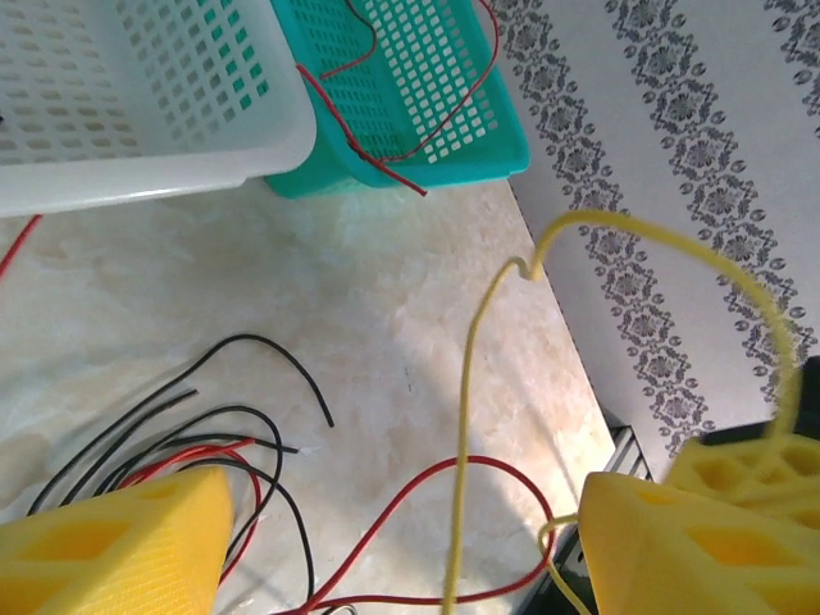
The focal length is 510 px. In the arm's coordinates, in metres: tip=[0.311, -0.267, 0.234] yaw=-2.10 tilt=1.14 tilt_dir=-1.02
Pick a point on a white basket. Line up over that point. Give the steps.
White basket: at (135, 99)
Where the gripper would land: (64, 535)
Error right in the image ≈ -0.033 m, after correcting for the viewing angle (in raw pixels, the point is right of the landing spot)
Error up in the image ≈ 0.243 m
Image right, in the arm's axes = (cos(yaw), sin(yaw)) = (cos(-2.10), sin(-2.10)) = (-0.505, -0.863)
Image up, in the arm's axes = (-sin(yaw), cos(yaw)) = (0.863, -0.505)
Move = error right × image right + error up × image up = -0.033 × (-0.505, -0.863) + 0.243 × (0.863, -0.505) = (0.226, -0.094) m
New position = tip + move = (0.311, -0.267) + (0.226, -0.094) = (0.537, -0.361) m
Distance to move = √(0.226² + (-0.094)²) = 0.245 m
Lined up before the move (within 0.02 m)? 0.245 ≥ 0.02, so no
